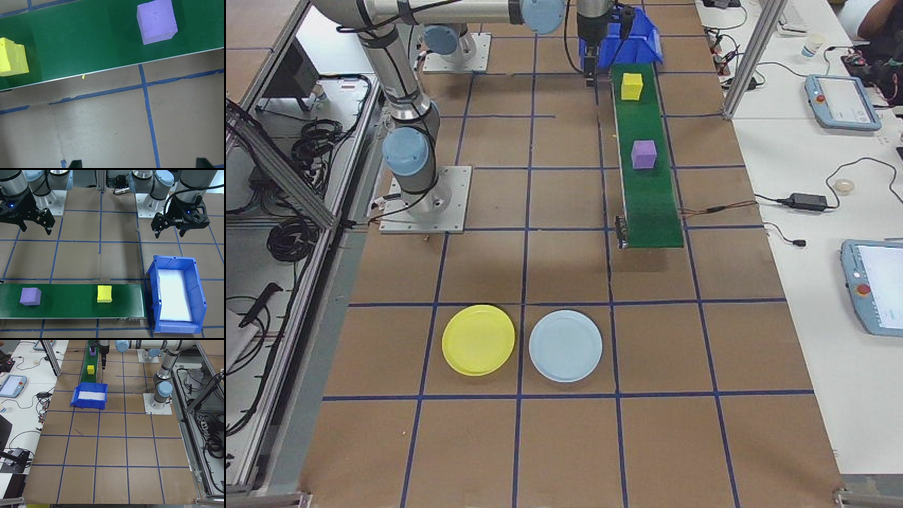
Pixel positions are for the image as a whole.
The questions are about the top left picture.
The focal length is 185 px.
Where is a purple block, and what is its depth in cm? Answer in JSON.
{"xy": [157, 22], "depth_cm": 34.4}
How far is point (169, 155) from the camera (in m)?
0.484
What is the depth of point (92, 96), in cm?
47.8
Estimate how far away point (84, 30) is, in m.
0.393
